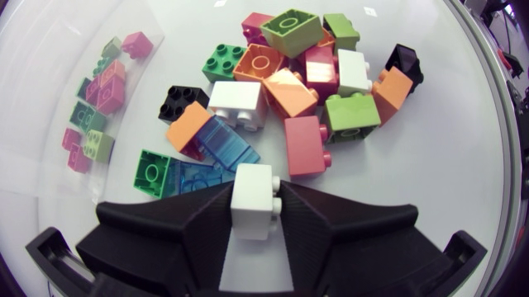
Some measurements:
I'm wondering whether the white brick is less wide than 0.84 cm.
Nope
